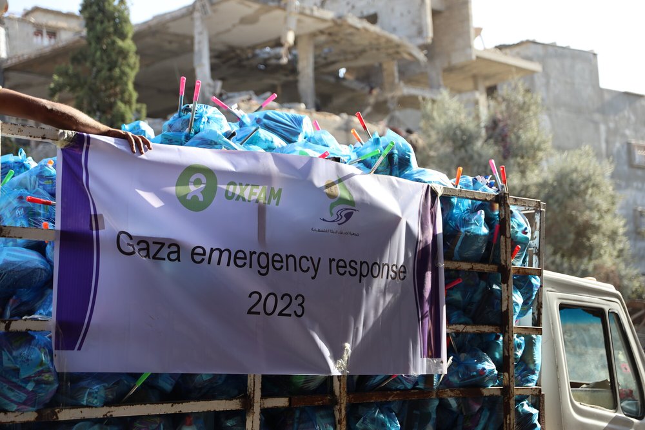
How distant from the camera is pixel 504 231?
363cm

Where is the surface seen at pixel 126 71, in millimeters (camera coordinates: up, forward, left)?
(3006, 14484, 4100)

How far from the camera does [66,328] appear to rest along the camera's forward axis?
2322mm

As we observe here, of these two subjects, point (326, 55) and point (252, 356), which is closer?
point (252, 356)

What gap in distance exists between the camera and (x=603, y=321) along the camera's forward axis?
4.39 metres

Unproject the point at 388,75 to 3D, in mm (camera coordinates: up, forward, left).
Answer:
(4215, 20875, -1996)

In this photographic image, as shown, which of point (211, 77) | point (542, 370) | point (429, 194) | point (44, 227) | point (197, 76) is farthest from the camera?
point (211, 77)

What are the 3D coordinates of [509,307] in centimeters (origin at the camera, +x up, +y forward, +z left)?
(-47, 353, -95)

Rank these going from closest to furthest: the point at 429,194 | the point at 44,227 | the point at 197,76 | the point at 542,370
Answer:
1. the point at 44,227
2. the point at 429,194
3. the point at 542,370
4. the point at 197,76

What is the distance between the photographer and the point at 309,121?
364 centimetres

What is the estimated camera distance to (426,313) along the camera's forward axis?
3.23m

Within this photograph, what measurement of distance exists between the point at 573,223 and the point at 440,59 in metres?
7.80

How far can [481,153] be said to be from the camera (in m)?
18.0

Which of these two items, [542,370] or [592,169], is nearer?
[542,370]

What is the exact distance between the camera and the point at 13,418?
222 cm

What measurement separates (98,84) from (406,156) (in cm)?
1205

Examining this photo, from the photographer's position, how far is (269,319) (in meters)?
2.75

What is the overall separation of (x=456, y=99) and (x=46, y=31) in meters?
14.0

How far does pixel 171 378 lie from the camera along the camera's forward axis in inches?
103

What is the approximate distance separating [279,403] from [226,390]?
218 mm

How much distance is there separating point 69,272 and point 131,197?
36 centimetres

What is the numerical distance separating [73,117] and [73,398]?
1.01 metres

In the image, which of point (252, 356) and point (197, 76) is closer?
point (252, 356)
